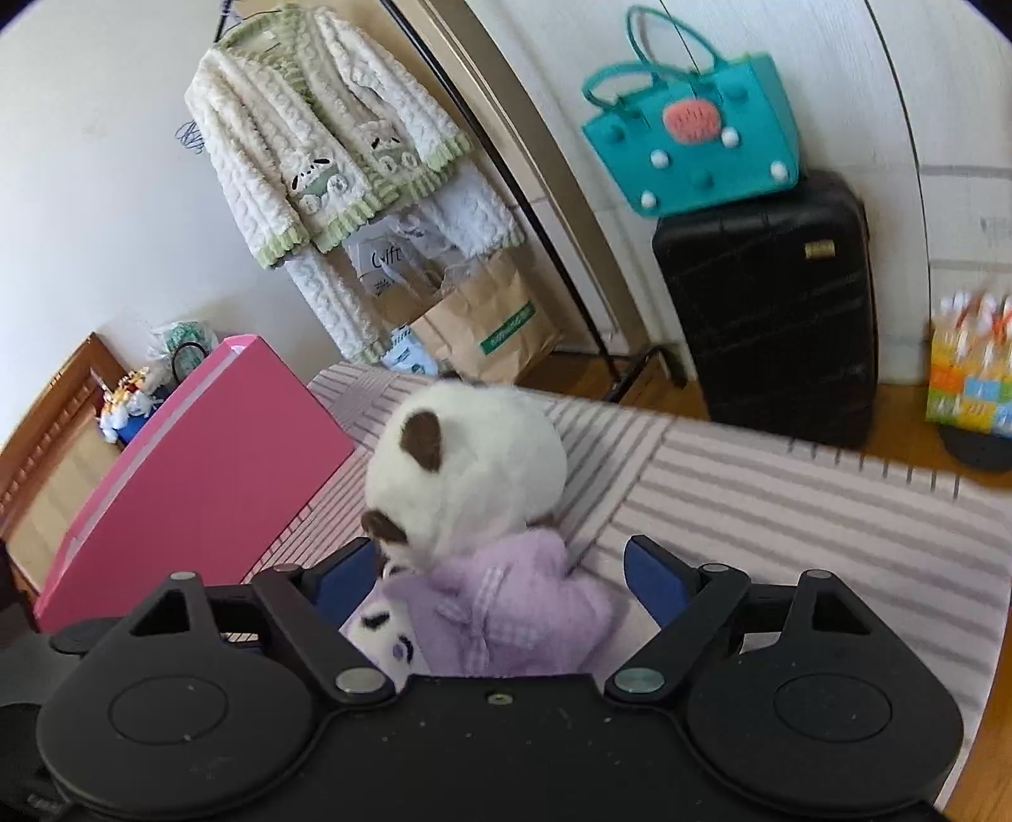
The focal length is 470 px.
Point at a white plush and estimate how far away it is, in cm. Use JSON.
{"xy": [500, 478], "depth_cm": 15.8}
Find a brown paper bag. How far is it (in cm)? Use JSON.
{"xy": [490, 329], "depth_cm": 117.0}
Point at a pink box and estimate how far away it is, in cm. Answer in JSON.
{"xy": [237, 452], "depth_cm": 27.8}
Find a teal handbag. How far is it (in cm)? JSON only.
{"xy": [690, 141], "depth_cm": 53.1}
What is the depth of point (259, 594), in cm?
8.1
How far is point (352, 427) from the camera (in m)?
0.361
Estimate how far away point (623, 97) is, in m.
0.636
